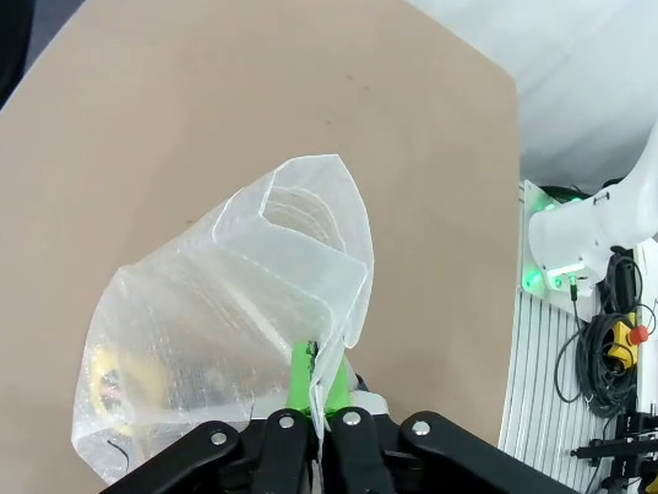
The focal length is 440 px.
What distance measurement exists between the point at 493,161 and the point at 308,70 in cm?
28.3

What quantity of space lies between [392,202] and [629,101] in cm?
125.8

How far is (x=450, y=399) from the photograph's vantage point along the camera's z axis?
0.426 metres

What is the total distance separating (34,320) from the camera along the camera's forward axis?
0.281 meters

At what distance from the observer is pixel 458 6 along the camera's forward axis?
1.070 meters

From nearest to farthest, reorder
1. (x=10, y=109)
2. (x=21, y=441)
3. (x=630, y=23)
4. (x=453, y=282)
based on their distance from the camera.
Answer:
(x=21, y=441) < (x=10, y=109) < (x=453, y=282) < (x=630, y=23)

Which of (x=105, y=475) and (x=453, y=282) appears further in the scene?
(x=453, y=282)

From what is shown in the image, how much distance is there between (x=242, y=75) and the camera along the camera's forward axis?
430 millimetres

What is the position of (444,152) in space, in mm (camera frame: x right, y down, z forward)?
(144, -119, 534)

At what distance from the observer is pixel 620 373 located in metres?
0.732

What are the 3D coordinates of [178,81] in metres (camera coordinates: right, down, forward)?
(-0.147, -0.161, 0.394)

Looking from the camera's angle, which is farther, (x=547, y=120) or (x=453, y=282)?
(x=547, y=120)

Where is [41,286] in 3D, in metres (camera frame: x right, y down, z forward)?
(-0.222, 0.028, 0.290)

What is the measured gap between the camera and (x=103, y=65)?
363mm

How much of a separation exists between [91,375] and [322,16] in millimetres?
478

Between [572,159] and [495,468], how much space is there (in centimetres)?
178.5

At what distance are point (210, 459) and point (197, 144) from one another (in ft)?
1.111

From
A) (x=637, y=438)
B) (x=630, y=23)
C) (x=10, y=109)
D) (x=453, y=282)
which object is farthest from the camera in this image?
(x=630, y=23)

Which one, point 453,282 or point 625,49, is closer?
point 453,282

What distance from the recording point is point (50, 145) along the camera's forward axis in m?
0.322

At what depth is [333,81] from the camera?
485 mm

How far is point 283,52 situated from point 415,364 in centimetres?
36.6

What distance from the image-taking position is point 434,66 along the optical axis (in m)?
0.584
